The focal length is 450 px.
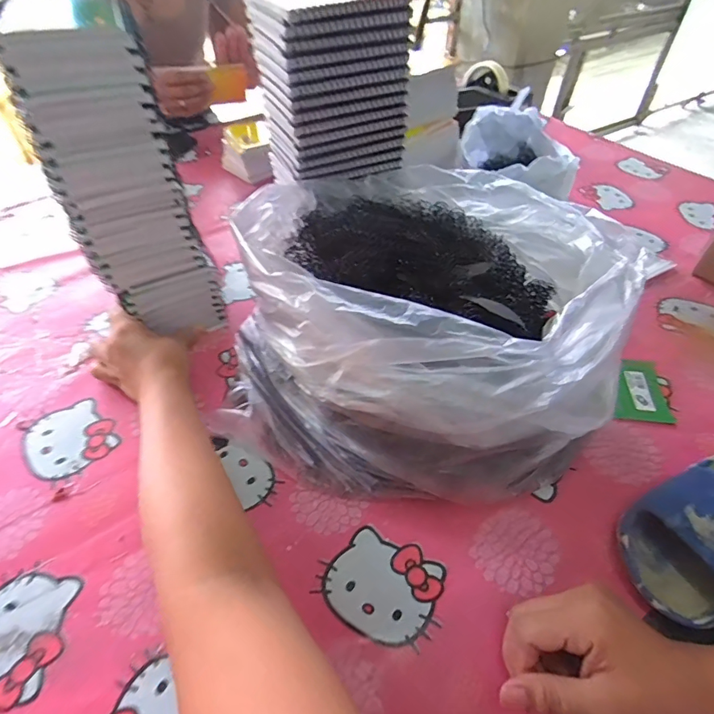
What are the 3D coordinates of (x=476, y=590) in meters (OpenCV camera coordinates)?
(0.089, 0.173, 0.334)

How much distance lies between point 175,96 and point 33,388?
615 millimetres

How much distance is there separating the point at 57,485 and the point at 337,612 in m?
0.260

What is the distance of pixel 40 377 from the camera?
0.464 metres

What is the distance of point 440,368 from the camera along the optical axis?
0.957 ft

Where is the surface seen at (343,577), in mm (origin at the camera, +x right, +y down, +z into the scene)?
(-10, 166, 340)

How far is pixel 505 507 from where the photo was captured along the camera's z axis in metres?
0.377

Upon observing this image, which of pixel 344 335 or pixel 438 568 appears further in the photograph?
pixel 438 568

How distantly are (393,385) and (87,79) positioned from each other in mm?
307

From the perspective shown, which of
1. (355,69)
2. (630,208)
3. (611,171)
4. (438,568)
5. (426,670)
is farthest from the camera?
(611,171)

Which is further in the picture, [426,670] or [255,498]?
[255,498]

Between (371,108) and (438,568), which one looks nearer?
(438,568)

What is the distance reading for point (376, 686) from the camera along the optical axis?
0.296m

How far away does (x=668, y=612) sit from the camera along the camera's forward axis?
312 mm

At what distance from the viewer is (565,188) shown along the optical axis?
23.01 inches

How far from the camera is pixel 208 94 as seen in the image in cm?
82.2

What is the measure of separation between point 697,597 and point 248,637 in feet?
1.032

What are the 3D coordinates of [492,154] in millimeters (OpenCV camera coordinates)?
(222, -333, 740)

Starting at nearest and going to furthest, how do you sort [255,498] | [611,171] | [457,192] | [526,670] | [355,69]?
[526,670], [255,498], [355,69], [457,192], [611,171]

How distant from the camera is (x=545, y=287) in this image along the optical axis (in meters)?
0.437

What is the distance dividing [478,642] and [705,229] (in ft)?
2.247

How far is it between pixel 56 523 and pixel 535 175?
632 millimetres

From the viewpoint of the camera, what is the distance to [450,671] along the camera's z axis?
0.991ft
